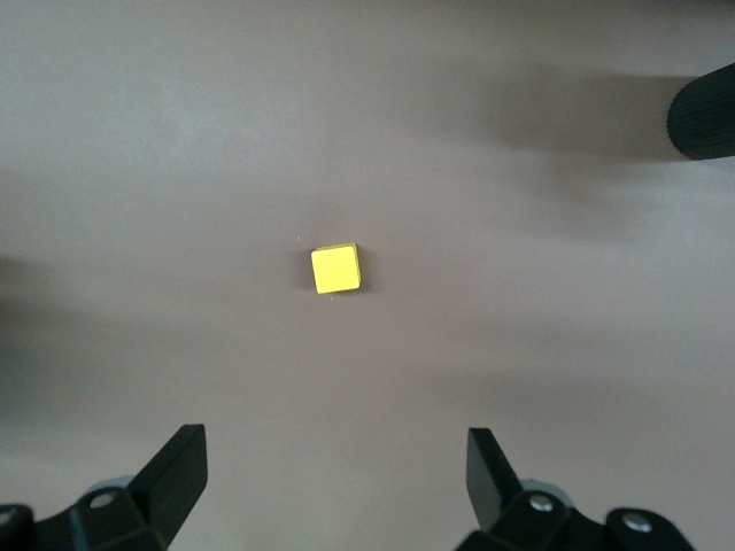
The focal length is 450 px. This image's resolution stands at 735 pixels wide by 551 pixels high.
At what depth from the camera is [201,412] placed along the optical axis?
23.45 inches

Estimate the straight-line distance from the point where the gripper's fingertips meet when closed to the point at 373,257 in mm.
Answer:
401

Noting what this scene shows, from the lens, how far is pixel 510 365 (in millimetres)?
576

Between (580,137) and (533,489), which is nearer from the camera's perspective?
(533,489)

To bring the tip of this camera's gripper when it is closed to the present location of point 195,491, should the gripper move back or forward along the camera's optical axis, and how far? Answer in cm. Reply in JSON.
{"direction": "back", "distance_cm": 2.0}

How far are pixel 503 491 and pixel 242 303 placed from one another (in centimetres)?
49.7

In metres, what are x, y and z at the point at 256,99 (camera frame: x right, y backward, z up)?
(-0.135, -0.527, 0.212)

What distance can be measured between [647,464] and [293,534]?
0.497m

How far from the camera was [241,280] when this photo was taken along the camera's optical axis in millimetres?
564

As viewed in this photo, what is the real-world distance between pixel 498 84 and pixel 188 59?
366 mm

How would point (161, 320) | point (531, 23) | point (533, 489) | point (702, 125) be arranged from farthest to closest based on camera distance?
point (161, 320) → point (531, 23) → point (702, 125) → point (533, 489)

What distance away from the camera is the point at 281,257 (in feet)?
1.832

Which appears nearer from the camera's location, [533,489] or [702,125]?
[533,489]

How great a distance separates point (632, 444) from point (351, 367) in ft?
1.281

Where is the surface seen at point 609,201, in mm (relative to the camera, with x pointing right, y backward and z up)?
(291, -539, 93)

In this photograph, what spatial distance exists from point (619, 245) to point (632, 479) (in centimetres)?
32.3

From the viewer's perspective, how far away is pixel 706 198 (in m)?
0.536

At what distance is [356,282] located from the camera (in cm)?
51.2

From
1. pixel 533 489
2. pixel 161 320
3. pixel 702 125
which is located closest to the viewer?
pixel 533 489

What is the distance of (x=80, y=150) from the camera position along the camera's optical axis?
54.1 cm

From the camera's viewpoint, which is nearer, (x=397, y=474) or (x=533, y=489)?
(x=533, y=489)

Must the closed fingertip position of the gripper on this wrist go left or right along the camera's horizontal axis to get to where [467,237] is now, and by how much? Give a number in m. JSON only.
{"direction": "right", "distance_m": 0.131}

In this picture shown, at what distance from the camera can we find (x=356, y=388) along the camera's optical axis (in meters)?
0.585

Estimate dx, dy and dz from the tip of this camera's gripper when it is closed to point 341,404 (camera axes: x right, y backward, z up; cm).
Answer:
(-2.7, -42.6, -10.9)

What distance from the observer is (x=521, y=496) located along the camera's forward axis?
0.110m

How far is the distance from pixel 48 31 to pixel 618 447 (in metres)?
0.882

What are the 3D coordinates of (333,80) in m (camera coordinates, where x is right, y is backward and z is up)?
(-0.043, -0.522, 0.232)
